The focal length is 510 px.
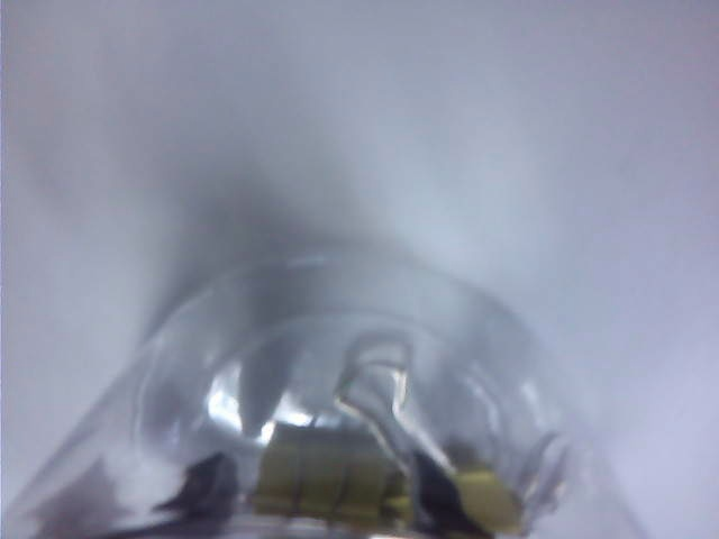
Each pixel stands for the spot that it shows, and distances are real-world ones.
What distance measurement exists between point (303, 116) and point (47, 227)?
54mm

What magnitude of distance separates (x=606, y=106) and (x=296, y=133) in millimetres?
51

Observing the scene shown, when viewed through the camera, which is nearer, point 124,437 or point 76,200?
point 76,200

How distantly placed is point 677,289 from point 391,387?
2.29 inches

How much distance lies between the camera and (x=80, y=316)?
106 millimetres

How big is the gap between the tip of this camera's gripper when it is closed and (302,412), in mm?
18

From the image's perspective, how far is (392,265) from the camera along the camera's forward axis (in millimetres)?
97

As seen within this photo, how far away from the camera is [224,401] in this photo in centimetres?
11.1

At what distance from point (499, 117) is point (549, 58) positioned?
0.011m

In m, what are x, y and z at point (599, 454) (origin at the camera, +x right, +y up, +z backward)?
(0.050, -0.040, -0.112)

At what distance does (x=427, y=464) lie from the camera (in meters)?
0.116

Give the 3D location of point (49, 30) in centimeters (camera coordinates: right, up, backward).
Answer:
(-5.2, 3.9, -8.3)

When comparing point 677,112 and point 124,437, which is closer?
point 677,112

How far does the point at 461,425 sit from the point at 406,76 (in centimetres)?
7.3

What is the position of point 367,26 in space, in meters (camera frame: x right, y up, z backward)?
(0.000, 0.037, -0.078)

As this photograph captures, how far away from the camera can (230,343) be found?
0.106m

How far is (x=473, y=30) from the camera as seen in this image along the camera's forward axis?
7.8 centimetres

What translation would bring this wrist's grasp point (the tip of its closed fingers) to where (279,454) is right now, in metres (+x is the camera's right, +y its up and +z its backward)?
(-0.010, -0.002, -0.016)

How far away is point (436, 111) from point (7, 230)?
0.082m

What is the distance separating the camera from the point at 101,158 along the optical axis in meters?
0.091

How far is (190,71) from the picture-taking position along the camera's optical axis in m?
0.084

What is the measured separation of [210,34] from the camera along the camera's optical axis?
82 mm

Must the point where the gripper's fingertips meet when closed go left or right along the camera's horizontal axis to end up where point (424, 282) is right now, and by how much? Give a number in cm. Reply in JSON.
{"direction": "right", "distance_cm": 2.0}
